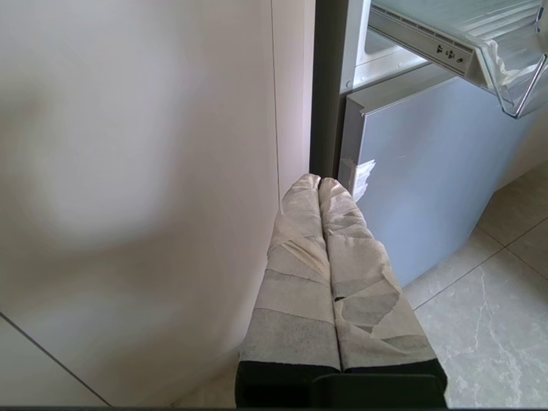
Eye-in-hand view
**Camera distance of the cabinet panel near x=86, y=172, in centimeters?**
roughly 47 centimeters

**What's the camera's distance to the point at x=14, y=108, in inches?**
roughly 15 inches

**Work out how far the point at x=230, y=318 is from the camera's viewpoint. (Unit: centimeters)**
roughly 89 centimeters

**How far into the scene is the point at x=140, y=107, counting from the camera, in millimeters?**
roughly 454 millimeters

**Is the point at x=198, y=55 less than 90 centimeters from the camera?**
yes

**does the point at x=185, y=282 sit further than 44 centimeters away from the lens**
yes

